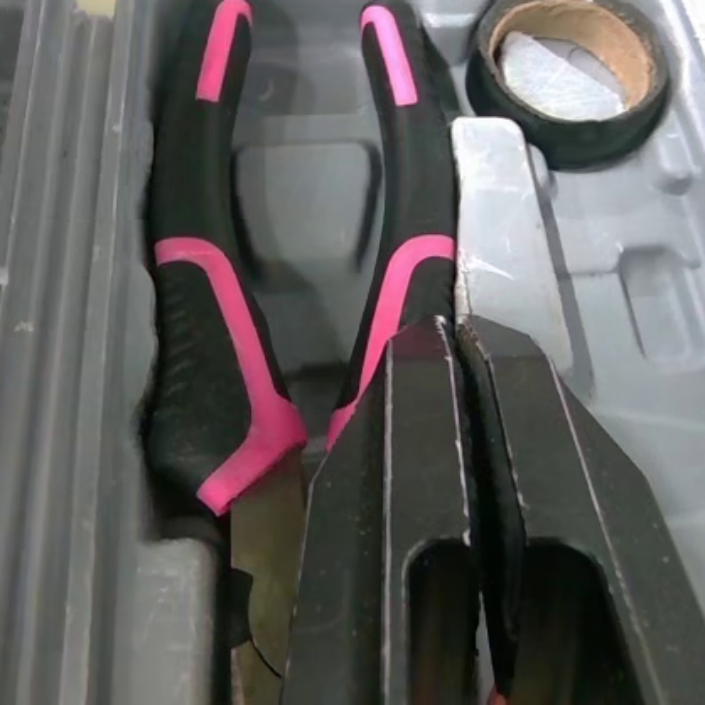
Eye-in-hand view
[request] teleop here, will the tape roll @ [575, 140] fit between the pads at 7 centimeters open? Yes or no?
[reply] yes
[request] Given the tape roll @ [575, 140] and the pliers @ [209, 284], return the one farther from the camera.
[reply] the tape roll
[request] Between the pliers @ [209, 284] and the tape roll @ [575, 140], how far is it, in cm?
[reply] 7.1 centimeters
